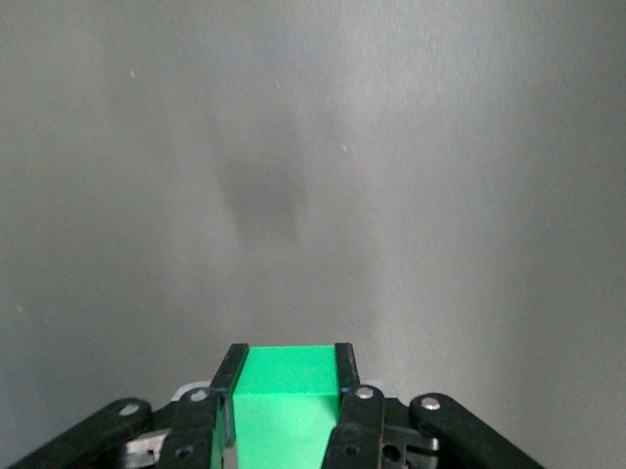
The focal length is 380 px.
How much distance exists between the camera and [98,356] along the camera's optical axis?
0.905 ft

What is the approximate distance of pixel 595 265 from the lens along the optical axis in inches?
9.31

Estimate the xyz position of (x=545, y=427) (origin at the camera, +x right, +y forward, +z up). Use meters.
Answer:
(0.162, 0.266, -0.134)

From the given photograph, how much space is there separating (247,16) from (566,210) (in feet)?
0.729

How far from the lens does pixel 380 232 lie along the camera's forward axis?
240mm

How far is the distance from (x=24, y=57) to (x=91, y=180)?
8.0 centimetres

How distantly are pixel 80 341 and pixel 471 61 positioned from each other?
32.0 centimetres

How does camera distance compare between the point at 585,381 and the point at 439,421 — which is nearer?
the point at 439,421

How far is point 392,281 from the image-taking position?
0.812 ft

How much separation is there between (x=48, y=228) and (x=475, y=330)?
29.6cm

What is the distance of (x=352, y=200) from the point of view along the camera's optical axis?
237 mm

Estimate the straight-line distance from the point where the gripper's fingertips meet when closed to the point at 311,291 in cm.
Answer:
9.3

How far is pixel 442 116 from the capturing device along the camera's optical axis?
0.222m

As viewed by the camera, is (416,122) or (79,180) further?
(79,180)

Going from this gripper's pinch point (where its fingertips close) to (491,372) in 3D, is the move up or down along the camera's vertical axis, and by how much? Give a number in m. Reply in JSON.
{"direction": "down", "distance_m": 0.030}

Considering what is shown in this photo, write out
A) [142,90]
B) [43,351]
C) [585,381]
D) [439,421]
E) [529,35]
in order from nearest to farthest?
[439,421] → [529,35] → [142,90] → [585,381] → [43,351]

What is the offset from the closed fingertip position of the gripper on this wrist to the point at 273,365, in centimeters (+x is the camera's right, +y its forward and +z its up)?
(-0.5, -3.0, 1.7)

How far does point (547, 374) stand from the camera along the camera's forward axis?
10.08 inches

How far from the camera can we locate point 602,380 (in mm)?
255

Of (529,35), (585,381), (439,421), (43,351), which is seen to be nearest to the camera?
(439,421)

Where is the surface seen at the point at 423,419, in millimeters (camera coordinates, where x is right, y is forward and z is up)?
(30, 104, -50)

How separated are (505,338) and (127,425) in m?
0.233

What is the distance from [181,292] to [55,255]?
0.091 m

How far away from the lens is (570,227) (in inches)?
9.13

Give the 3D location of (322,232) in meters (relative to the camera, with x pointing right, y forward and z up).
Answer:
(0.004, 0.243, 0.004)

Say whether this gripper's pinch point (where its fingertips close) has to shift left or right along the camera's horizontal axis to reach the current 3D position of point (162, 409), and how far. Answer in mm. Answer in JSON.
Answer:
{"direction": "left", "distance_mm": 38}

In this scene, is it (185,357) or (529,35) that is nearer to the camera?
(529,35)
